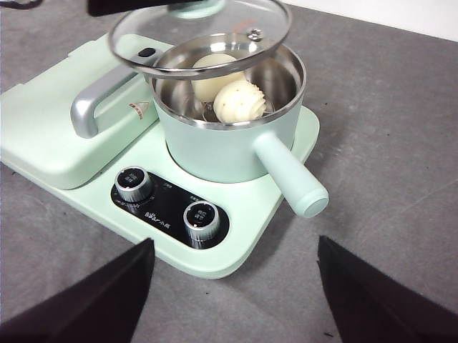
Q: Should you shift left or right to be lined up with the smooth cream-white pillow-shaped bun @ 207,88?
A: left
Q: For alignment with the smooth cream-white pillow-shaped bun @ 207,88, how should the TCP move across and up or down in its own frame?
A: 30 mm left, 27 mm up
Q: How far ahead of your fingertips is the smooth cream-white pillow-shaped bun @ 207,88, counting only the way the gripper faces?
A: 261 mm
